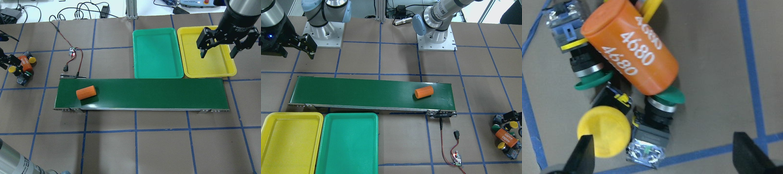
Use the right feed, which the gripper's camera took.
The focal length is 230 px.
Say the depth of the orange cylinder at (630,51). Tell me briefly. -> Estimated at 0.172 metres.
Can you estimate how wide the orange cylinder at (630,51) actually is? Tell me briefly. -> Somewhere near 0.043 metres.
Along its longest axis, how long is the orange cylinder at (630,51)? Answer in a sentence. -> I'd put the orange cylinder at (630,51) at 0.089 metres.
